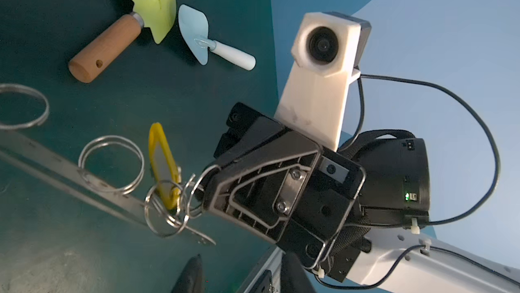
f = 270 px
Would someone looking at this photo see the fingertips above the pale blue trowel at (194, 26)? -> No
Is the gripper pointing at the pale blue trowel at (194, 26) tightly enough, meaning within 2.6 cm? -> No
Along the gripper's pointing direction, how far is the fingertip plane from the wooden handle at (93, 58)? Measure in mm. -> 171 mm
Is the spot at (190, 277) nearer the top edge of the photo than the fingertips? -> No
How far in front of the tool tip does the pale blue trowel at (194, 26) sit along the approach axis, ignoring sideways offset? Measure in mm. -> 330 mm
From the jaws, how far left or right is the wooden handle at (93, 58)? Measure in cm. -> Left by 12.5 cm
